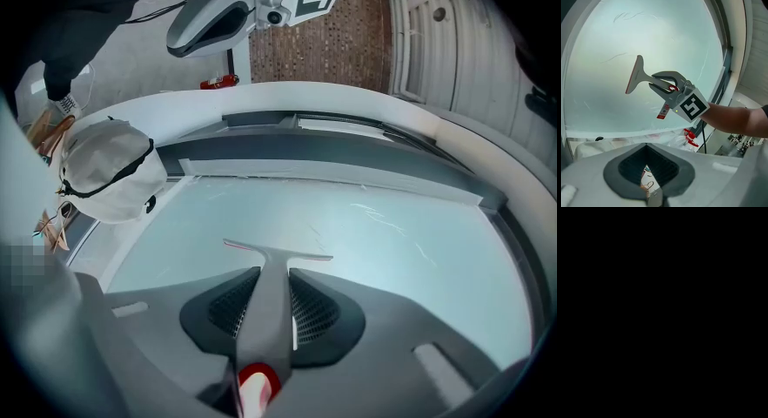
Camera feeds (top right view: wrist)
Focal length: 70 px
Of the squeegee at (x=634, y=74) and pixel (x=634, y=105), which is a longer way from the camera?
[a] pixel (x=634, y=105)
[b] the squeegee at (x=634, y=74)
a
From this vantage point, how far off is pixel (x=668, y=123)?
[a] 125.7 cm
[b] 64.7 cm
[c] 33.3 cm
b
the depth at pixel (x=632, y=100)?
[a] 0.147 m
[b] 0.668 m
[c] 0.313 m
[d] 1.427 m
c
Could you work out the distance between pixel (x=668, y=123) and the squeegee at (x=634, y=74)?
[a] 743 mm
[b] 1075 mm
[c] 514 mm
c
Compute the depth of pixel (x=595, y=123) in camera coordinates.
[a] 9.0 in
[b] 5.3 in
a
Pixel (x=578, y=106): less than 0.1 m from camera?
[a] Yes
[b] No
b
